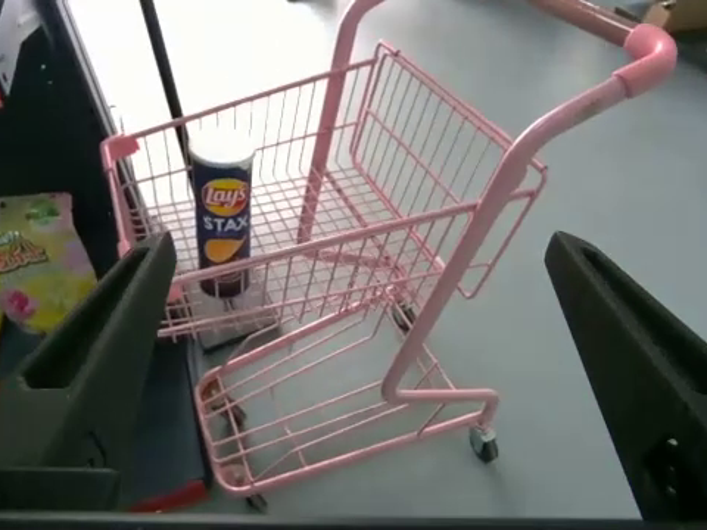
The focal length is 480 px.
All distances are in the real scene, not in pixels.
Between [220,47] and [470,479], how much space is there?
2.305 meters

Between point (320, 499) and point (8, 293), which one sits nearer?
point (8, 293)

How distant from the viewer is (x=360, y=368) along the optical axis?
4.118 feet

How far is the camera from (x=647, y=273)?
5.231 ft

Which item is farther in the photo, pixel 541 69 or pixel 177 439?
pixel 541 69

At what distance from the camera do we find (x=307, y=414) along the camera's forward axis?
115.7cm

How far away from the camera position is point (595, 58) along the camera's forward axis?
2.660 m

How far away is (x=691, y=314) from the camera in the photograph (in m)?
1.496

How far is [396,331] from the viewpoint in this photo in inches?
52.65

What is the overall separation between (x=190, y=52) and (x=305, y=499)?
2227 millimetres

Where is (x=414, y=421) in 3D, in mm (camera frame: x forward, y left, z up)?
(1165, -141, -375)

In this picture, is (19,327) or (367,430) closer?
(19,327)

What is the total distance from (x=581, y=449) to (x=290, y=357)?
73.7 cm

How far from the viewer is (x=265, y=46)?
2.506 m

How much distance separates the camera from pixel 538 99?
2.358m

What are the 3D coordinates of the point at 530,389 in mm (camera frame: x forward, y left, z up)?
(1294, -458, -325)

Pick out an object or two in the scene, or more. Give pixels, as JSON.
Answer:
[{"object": "pink wire shopping cart", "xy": [514, 147]}]

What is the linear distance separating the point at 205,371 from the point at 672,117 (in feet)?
7.286
